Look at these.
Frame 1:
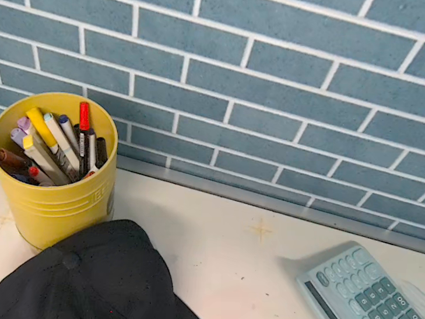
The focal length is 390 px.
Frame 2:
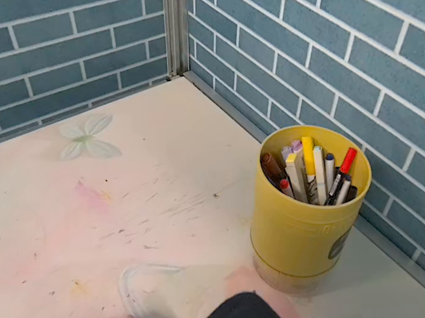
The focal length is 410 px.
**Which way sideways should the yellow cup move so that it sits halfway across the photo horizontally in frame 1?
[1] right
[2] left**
[1]

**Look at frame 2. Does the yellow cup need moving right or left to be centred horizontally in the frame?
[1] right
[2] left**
[2]

